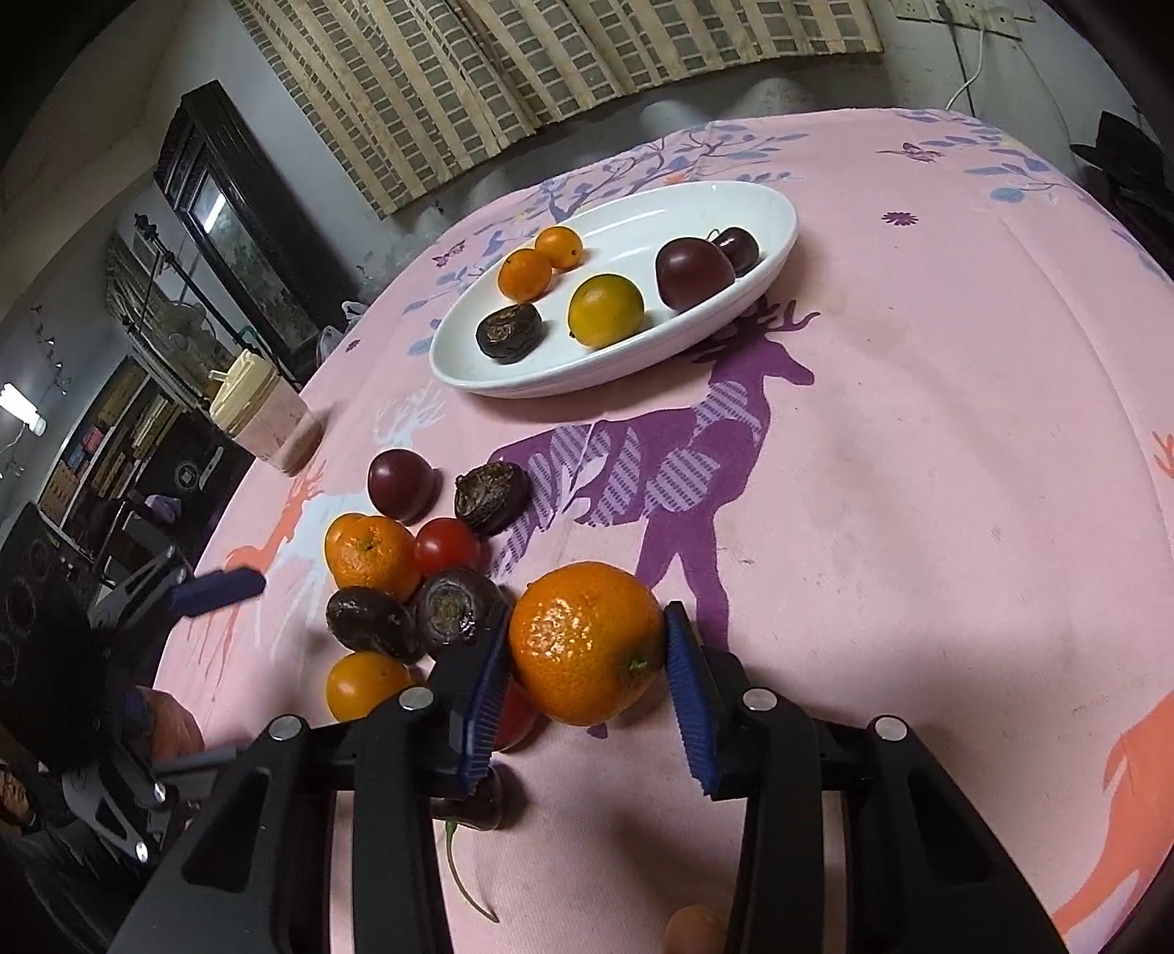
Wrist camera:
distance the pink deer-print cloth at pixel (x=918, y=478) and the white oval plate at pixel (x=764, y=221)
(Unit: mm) 202 mm.
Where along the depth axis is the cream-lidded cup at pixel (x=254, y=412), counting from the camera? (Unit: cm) 32.7 cm.
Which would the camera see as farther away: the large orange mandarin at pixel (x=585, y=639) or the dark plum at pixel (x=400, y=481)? The dark plum.
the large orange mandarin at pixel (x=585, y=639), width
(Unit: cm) 3.9 cm.
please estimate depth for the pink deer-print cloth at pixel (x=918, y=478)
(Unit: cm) 12.2 cm.
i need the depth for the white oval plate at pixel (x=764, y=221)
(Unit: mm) 232 mm.
